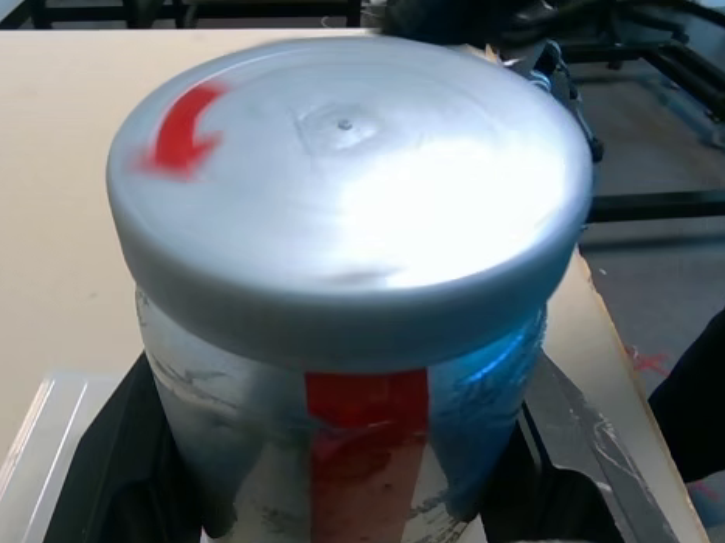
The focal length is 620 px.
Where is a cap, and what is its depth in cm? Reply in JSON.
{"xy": [359, 204], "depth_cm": 6.1}
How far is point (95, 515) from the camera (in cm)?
7.5
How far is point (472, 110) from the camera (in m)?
0.07
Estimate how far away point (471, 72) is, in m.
0.08
